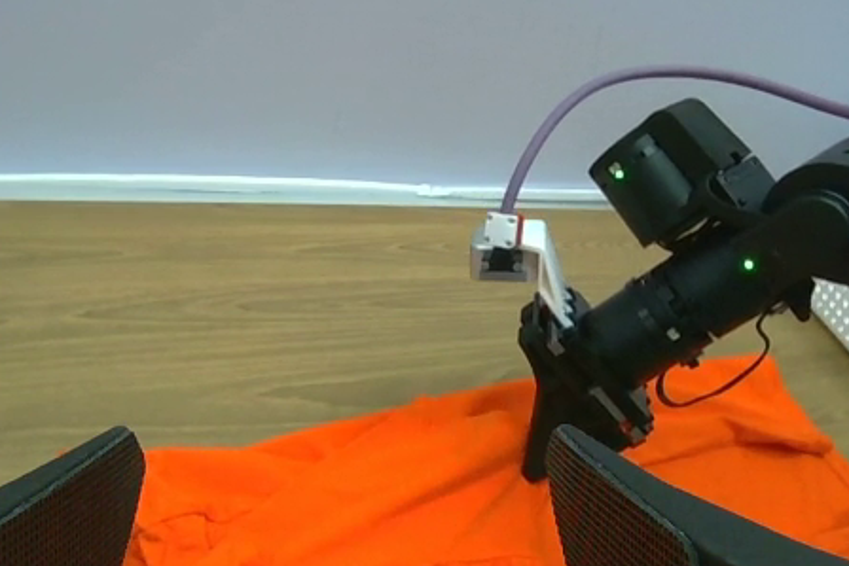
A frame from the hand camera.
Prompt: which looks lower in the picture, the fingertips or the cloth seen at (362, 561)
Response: the cloth seen at (362, 561)

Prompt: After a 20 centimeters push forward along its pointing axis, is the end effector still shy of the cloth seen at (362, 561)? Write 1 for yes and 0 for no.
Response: 0

